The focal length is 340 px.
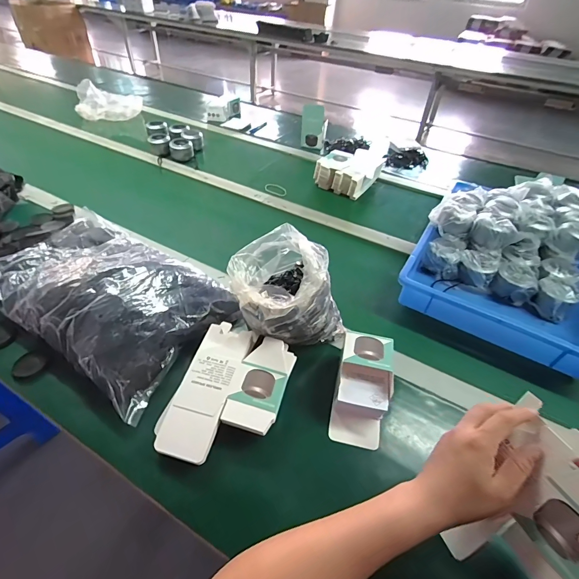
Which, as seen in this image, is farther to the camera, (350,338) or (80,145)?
(80,145)

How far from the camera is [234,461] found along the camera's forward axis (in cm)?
46.6

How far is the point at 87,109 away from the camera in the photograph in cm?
137.7

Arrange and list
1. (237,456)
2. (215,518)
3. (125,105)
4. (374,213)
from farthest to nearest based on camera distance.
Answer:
(125,105) > (374,213) > (237,456) > (215,518)

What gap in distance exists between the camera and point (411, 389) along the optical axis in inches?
21.71

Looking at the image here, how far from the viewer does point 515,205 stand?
0.743 meters

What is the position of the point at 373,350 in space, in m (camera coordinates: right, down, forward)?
(0.127, 0.093, 0.515)

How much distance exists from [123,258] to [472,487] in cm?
63.9

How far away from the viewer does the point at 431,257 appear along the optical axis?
2.414 ft

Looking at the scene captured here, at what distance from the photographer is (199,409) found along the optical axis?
483 millimetres

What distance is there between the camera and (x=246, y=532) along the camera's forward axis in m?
0.423

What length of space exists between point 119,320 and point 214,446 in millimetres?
245

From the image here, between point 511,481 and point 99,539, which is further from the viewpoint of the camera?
point 99,539

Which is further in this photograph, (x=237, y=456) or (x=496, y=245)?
(x=496, y=245)

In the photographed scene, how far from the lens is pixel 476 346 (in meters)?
0.601

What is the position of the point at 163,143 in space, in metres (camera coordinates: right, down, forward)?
(-0.438, -0.508, 1.177)

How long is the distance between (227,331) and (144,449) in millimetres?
213

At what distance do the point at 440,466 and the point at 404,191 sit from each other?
887 millimetres

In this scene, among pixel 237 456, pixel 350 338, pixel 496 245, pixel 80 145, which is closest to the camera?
pixel 237 456

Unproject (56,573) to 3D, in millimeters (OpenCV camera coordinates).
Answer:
(-742, 905, 1081)

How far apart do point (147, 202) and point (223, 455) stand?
0.794 m

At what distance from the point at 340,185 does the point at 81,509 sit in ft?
4.646

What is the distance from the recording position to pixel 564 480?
33.2cm
